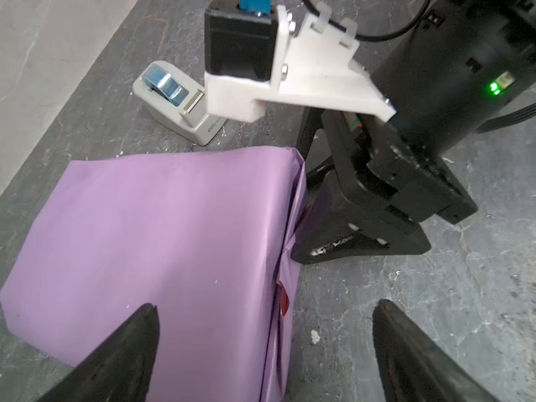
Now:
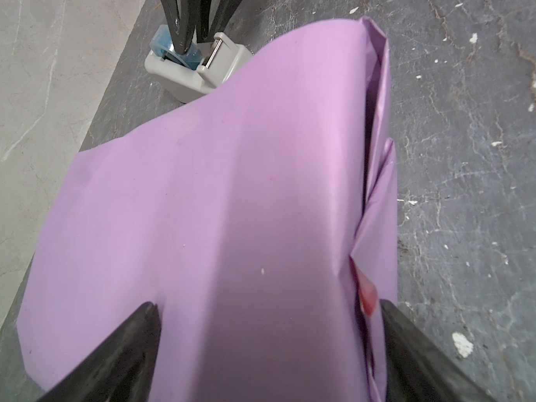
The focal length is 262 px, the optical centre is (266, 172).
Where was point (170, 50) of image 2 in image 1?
[158, 86]
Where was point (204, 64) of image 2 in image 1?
[185, 108]
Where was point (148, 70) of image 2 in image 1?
[135, 93]
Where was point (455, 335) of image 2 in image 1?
[312, 331]
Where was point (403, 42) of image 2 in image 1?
hidden
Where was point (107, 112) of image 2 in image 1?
[81, 105]
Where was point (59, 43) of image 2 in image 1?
[41, 27]
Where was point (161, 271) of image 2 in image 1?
[139, 271]
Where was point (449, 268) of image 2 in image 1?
[318, 292]
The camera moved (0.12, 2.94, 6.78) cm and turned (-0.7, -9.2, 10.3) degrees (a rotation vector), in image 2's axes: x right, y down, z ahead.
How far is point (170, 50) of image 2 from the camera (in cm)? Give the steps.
In image 1: (158, 86)
Lens distortion: small, but non-square pixels can throw off triangulation
Depth: about 23.4 cm
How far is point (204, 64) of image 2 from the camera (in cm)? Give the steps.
In image 1: (185, 108)
Lens distortion: small, but non-square pixels can throw off triangulation
Depth: about 21.3 cm
